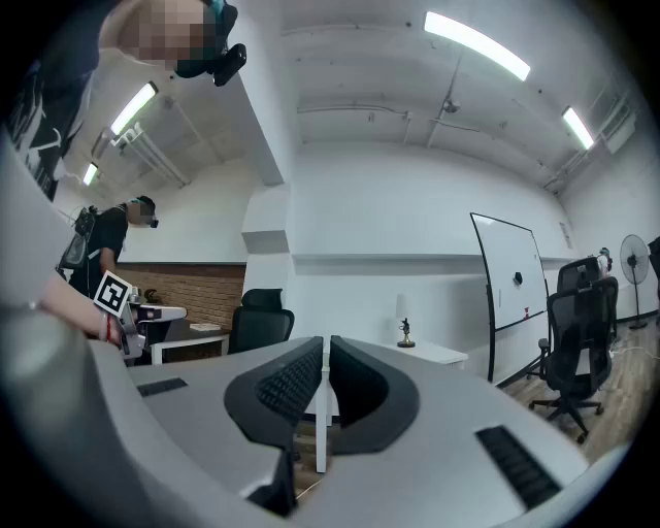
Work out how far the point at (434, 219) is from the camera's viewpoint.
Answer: approximately 135 centimetres
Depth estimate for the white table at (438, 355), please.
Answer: approximately 70 centimetres
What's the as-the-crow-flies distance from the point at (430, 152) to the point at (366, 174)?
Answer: approximately 113 centimetres
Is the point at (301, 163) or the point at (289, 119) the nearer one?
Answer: the point at (289, 119)
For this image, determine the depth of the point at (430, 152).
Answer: approximately 167 centimetres
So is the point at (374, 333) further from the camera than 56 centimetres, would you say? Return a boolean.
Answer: true
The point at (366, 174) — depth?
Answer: approximately 157 centimetres
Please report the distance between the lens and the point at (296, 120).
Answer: approximately 153 centimetres
